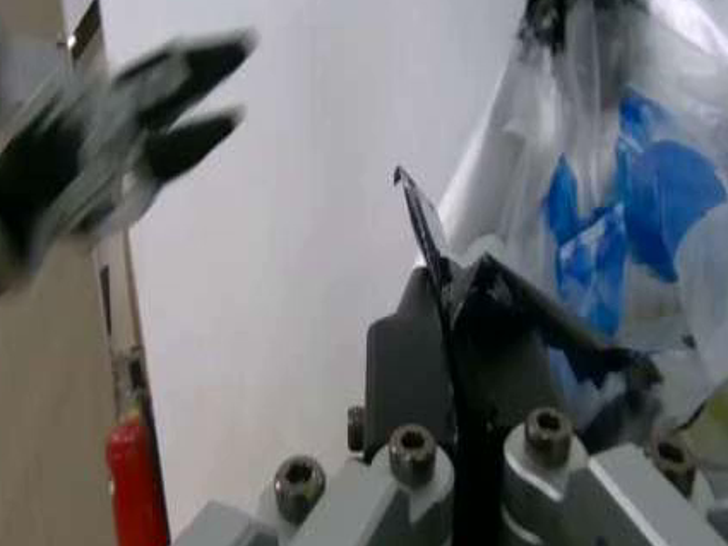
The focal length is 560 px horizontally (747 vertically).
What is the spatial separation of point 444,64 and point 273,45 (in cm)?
24.9

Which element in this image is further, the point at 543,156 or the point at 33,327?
the point at 33,327

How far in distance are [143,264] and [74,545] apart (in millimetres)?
1318

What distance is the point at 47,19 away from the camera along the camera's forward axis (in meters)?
2.133

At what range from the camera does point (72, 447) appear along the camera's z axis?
6.179 ft

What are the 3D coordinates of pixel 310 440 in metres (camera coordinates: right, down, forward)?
(-0.060, 0.143, 0.631)

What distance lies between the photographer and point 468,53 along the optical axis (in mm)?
471

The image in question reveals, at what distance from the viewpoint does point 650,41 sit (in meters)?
0.342

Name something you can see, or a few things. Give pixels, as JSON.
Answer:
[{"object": "bag film", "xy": [694, 223]}]

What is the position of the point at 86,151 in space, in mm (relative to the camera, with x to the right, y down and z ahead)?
(-125, -41, 255)

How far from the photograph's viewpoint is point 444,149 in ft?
1.615

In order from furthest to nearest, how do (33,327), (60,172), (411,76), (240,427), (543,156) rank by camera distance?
(33,327) > (240,427) > (411,76) > (543,156) > (60,172)

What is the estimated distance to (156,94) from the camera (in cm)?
25.8

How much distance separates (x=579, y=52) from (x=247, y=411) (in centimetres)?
51.8

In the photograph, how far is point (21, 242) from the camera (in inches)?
10.37

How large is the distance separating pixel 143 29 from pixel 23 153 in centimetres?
68.6

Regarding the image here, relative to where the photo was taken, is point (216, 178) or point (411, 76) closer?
point (411, 76)

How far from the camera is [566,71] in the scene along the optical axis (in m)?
0.374
